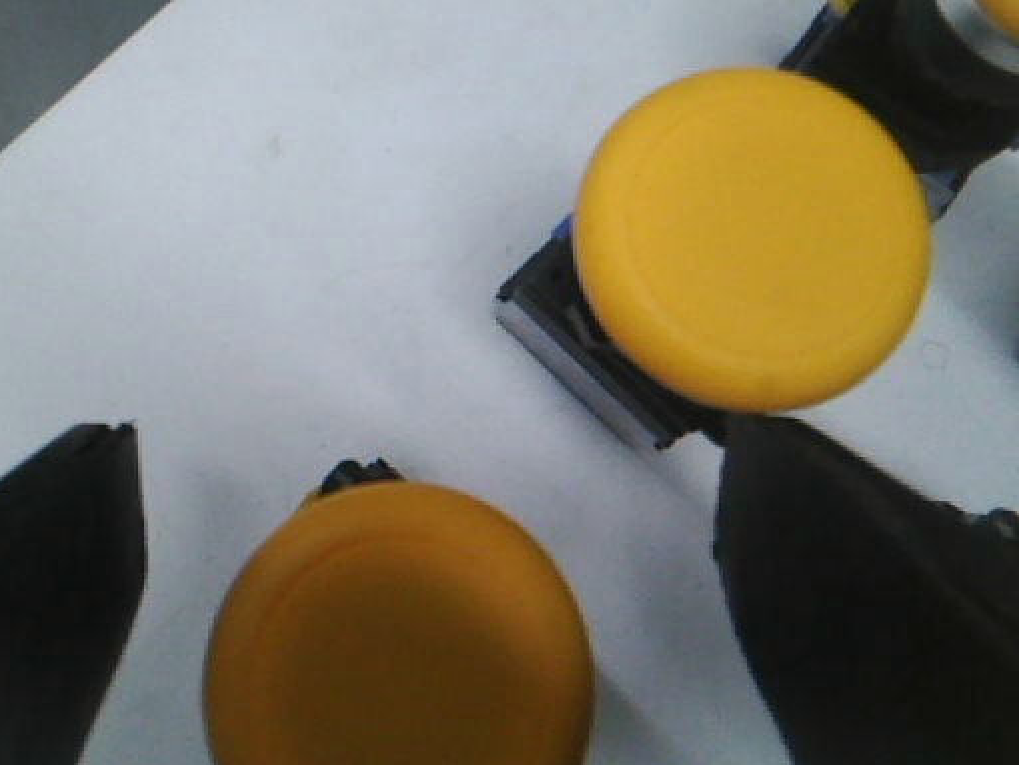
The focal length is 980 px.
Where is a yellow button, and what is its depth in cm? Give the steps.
Position in the image: (401, 639)
Opposite edges: (215, 621), (581, 621)
Span in the image = 581 - 215 = 366 px
Real span ≈ 3.6 cm
Distance = focal length × real span / span in the image = 980 × 3.6 / 366 = 9.6 cm
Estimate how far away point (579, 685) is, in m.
0.096
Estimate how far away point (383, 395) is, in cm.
17.6
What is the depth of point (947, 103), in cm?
14.5
